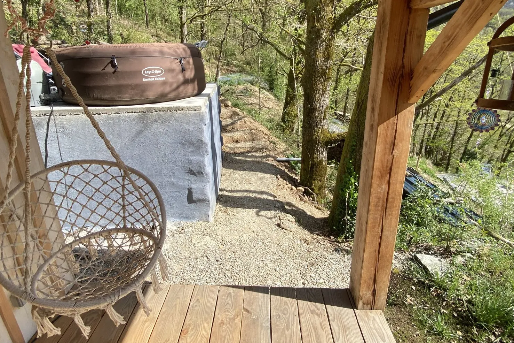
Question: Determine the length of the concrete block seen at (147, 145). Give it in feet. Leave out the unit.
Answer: 7.3

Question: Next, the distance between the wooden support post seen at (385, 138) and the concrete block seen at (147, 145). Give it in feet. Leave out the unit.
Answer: 9.0

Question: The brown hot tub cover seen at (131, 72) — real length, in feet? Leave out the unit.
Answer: 5.4

